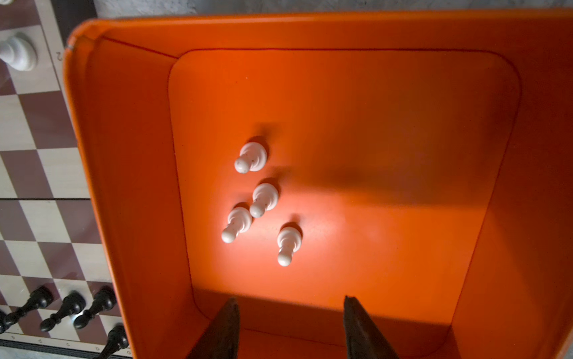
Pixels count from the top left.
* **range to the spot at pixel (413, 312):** 14.9 cm
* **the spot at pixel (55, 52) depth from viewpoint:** 12.6 cm
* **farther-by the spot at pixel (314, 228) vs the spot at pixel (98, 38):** 6.3 cm
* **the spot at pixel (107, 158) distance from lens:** 9.7 cm
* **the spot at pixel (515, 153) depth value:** 10.6 cm
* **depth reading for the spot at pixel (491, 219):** 11.8 cm
